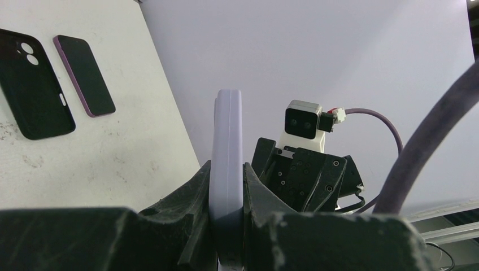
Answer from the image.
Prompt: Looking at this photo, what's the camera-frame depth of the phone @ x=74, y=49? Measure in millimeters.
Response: 432

